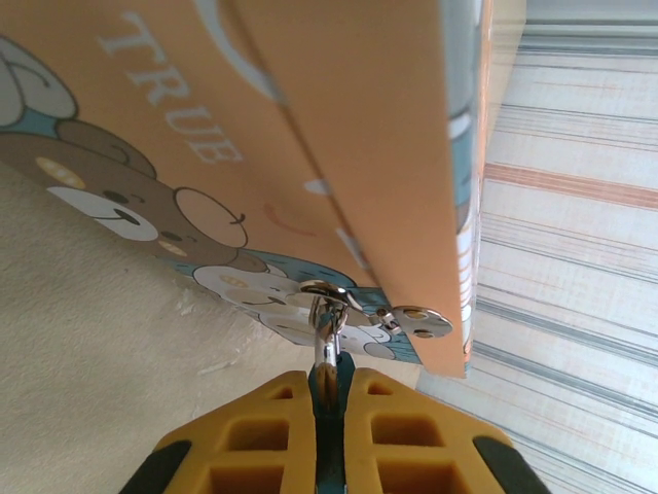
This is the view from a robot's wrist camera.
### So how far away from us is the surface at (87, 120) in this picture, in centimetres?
6.2 cm.

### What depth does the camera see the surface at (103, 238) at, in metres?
0.115 m.

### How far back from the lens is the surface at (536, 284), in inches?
25.5 in.

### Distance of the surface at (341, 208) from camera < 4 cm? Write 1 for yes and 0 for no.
0

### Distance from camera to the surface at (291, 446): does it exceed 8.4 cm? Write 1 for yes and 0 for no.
0

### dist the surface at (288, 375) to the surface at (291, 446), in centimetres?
2.8 cm.

